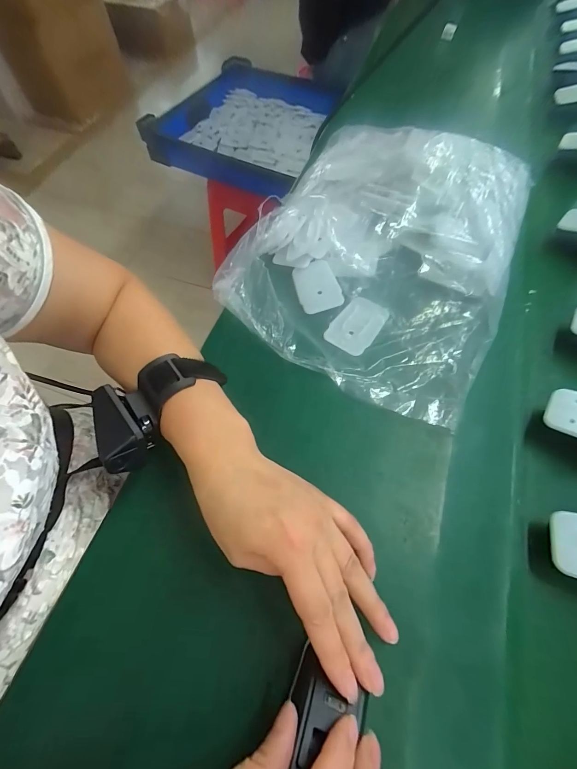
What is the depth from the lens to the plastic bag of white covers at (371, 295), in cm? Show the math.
Edge pixels: (468, 136), (355, 397)
Physical span across the line of sight: about 28.8 cm
Apparent span = sqrt((468 - 355)^2 + (397 - 136)^2) = 284 px
Focal length: about 330 px
Depth = focal length * physical span / apparent span = 330 * 28.8 / 284 = 33.5 cm
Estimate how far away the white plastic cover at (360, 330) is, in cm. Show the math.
Edge pixels: (371, 301), (339, 349)
Physical span across the line of sight: about 5.9 cm
Apparent span = sqrt((371 - 339)^2 + (349 - 301)^2) = 58 px
Depth = focal length * physical span / apparent span = 330 * 5.9 / 58 = 33.6 cm
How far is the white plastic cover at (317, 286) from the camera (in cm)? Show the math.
Edge pixels: (310, 261), (327, 310)
Physical span across the line of sight: about 5.5 cm
Apparent span = sqrt((327 - 310)^2 + (310 - 261)^2) = 52 px
Depth = focal length * physical span / apparent span = 330 * 5.5 / 52 = 34.9 cm
